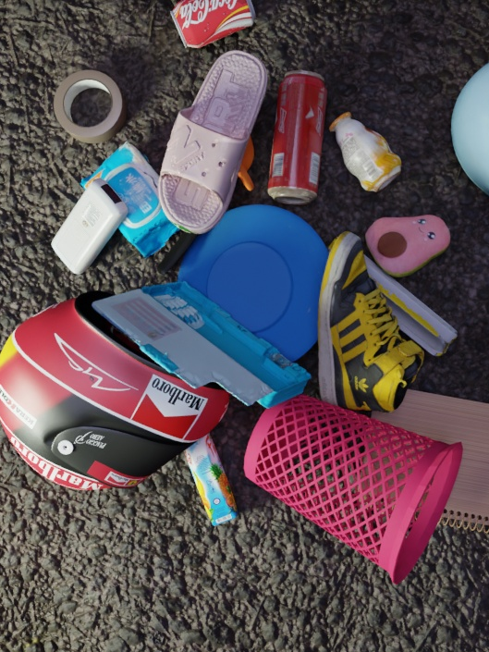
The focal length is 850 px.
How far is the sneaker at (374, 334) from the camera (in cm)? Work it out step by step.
Edge pixels: (353, 233), (353, 411)
Physical size parallel to the image plane ≈ 22.4 cm
Size in the image = 411 − 233 = 178 px
Depth = focal length × physical size ÷ size in the image = 850 × 22.4 ÷ 178 = 107.0 cm
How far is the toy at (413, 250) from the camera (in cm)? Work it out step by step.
Edge pixels: (365, 242), (450, 242)
Physical size parallel to the image plane ≈ 11.3 cm
Size in the image = 450 − 365 = 85 px
Depth = focal length × physical size ÷ size in the image = 850 × 11.3 ÷ 85 = 113.0 cm
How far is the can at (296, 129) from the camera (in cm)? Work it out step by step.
Edge pixels: (304, 70), (290, 205)
Physical size parallel to the image plane ≈ 18.1 cm
Size in the image = √((304 − 290)² + (205 − 70)²) = 136 px
Depth = focal length × physical size ÷ size in the image = 850 × 18.1 ÷ 136 = 113.1 cm
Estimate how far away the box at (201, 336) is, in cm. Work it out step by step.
Edge pixels: (124, 292), (278, 404)
Physical size parallel to the image plane ≈ 23.0 cm
Size in the image = √((278 − 124)² + (404 − 292)²) = 190 px
Depth = focal length × physical size ÷ size in the image = 850 × 23.0 ÷ 190 = 102.9 cm
